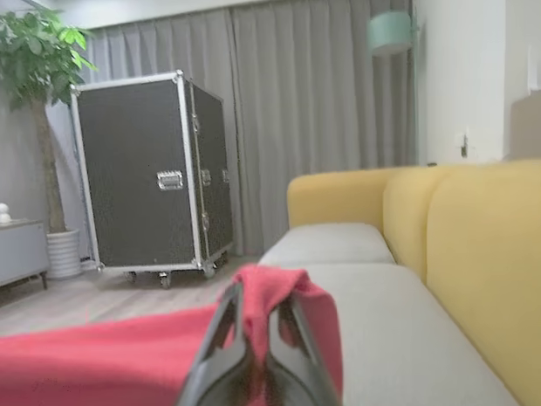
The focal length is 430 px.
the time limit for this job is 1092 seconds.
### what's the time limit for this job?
the time limit is 1092 seconds.

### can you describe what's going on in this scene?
a gripper is holding a piece of red fabric up close to the camera. behind it there's a yellow sofa with light grey seat cushions, a big black case on wheels, and a potted plant. grey curtains cover the back wall and a pale green lamp stands in the corner.

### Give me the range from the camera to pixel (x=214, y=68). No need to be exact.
3.7 m

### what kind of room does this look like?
it looks like a living room with a light wood-look floor.

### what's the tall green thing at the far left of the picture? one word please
plant

